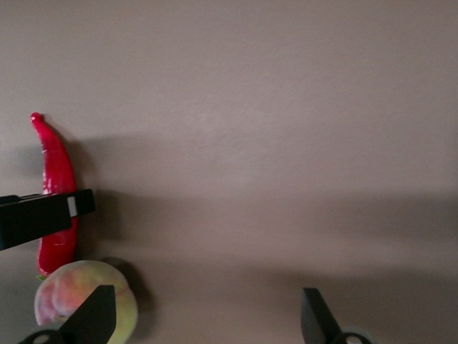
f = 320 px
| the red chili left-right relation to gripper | left |
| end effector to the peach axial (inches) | 3.3 |
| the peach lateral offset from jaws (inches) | left: 4.5 |
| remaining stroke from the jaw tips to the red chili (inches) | 5.4 |
